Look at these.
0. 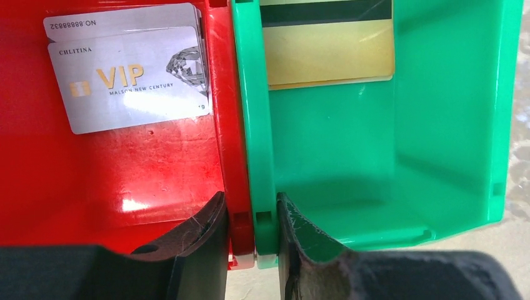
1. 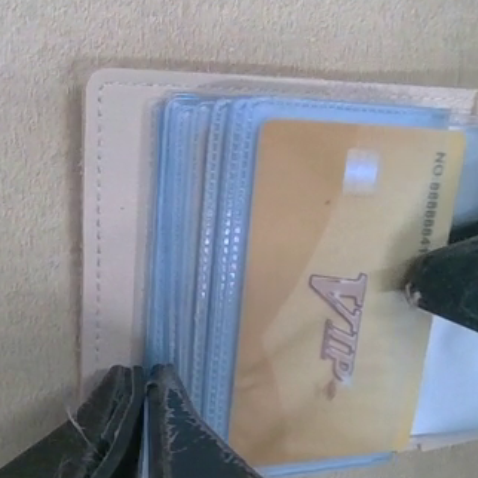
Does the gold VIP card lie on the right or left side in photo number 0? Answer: left
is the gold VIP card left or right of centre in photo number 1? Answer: right
